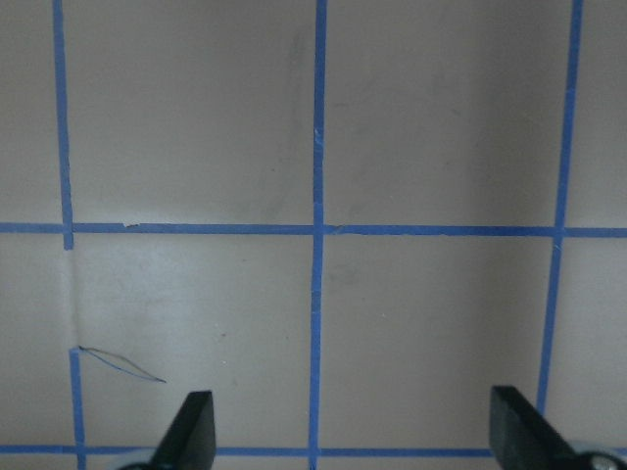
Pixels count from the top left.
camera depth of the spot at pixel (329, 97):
43.2 cm
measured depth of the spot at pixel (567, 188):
44.6 cm
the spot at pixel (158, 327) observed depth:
46.3 cm
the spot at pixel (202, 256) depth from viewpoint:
45.3 cm
